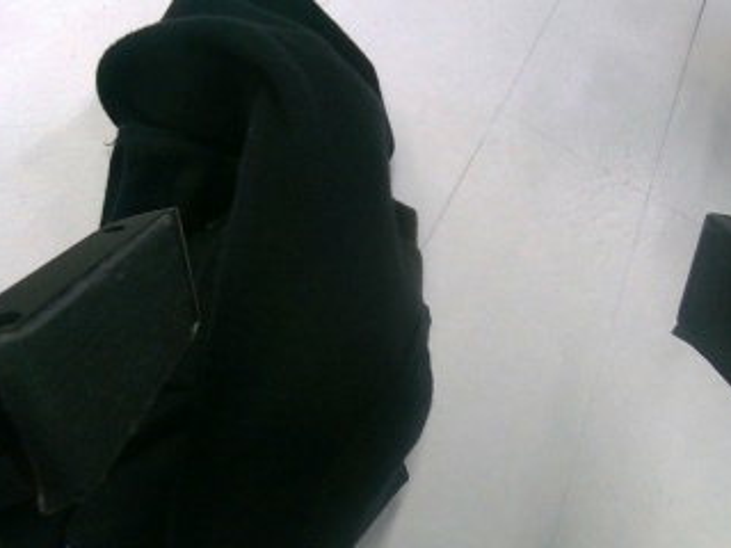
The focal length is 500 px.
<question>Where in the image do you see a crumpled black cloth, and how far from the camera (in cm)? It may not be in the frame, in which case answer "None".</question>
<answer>[298, 297], 12.0 centimeters</answer>
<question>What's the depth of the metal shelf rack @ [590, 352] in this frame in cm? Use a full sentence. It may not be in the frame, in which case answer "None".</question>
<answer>None</answer>
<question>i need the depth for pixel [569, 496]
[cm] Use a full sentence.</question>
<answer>Relative to the camera, pixel [569, 496] sits at a depth of 18.1 centimeters.</answer>
